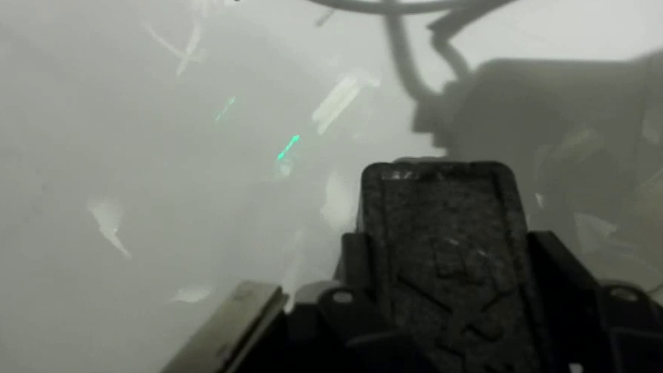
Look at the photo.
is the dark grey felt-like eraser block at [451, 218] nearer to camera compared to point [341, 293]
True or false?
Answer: False
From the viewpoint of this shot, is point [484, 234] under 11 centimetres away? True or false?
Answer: False
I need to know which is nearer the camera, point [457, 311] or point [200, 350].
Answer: point [200, 350]
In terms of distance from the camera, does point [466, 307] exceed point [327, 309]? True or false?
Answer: True
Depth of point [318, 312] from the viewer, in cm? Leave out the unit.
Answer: 12.1
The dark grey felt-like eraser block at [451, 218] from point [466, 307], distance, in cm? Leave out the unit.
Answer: 2.9
